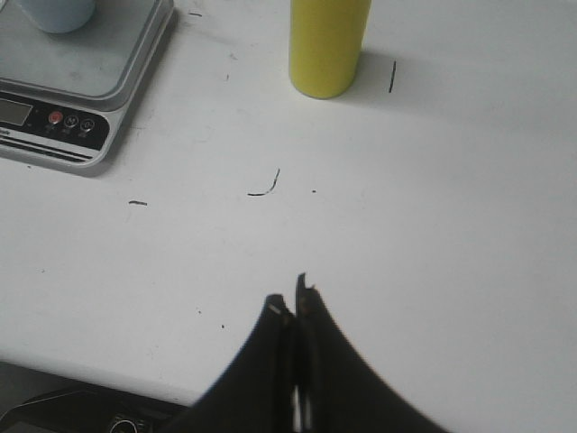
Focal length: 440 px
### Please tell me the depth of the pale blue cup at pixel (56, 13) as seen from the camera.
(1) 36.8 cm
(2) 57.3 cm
1

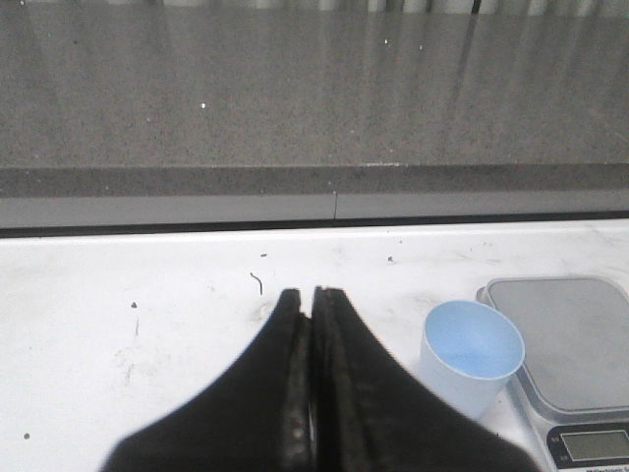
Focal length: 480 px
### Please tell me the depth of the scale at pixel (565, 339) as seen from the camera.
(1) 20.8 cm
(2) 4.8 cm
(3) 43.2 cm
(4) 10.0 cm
3

